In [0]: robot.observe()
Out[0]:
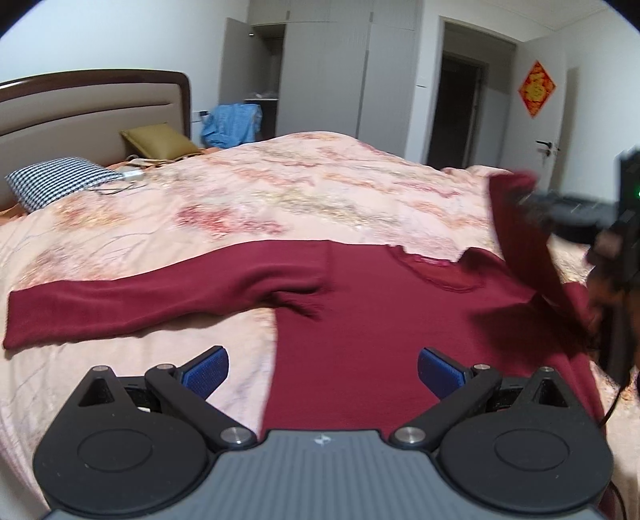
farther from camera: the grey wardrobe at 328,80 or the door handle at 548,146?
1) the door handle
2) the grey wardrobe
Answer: 2) the grey wardrobe
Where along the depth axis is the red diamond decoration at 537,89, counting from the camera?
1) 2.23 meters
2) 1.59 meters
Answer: 2) 1.59 meters
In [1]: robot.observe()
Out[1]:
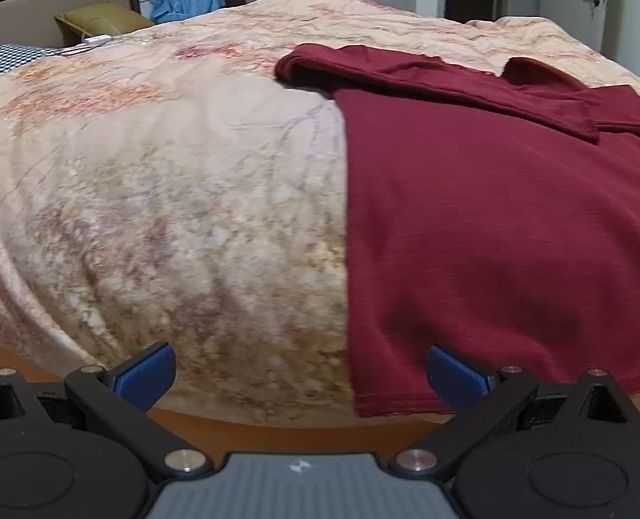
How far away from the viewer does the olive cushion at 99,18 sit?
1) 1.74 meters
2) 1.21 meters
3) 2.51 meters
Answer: 2) 1.21 meters
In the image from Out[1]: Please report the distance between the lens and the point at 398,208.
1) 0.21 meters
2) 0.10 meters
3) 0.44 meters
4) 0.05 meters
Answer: 1) 0.21 meters
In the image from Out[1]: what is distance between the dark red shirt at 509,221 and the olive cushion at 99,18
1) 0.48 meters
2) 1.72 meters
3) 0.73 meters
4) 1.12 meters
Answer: 2) 1.72 meters
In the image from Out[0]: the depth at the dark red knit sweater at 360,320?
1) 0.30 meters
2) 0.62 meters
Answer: 1) 0.30 meters
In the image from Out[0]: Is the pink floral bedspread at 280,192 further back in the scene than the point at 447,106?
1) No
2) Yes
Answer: 1) No
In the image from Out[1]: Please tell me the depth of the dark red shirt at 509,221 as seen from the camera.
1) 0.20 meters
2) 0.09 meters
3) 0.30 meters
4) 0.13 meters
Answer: 1) 0.20 meters
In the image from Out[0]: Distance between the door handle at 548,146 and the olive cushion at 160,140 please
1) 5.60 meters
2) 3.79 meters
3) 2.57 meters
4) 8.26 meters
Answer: 3) 2.57 meters
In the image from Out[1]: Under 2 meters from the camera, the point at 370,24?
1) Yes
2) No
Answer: 1) Yes
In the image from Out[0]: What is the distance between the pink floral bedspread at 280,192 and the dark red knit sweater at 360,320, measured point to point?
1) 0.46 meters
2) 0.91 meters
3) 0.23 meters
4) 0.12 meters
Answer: 1) 0.46 meters
